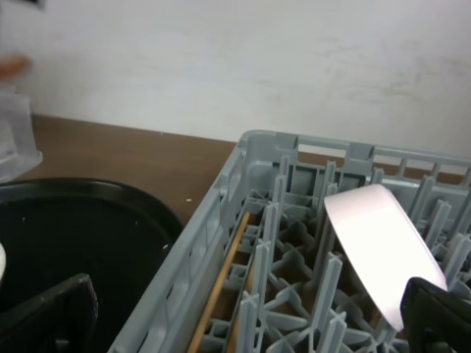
Looking at this frame, should the TCP go left to align with the bowl at pixel (385, 249)?
No
How far is the bowl at pixel (385, 249) beyond where the jaws currently end, along the gripper axis? Tell me briefly.
The axial distance from the jaws to the bowl at pixel (385, 249) is 0.114 m.
